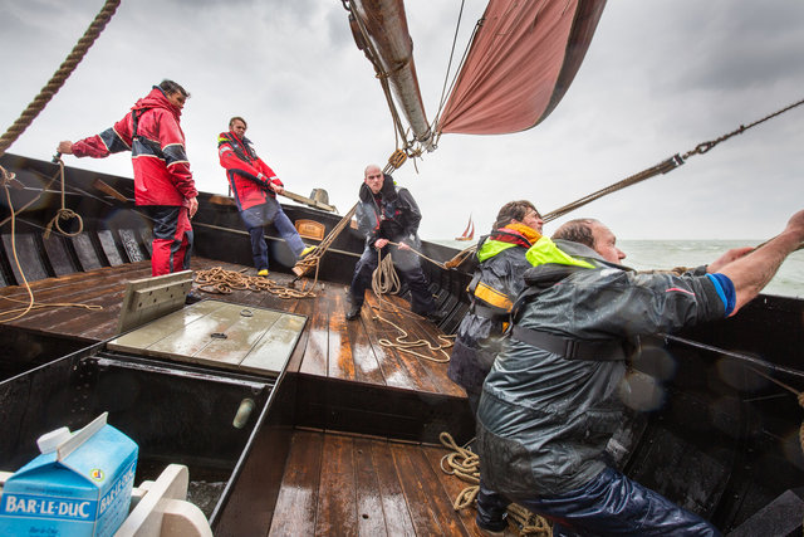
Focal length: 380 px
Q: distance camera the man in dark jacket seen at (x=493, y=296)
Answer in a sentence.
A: From where the picture was taken, the man in dark jacket seen at (x=493, y=296) is about 6.5 feet away.
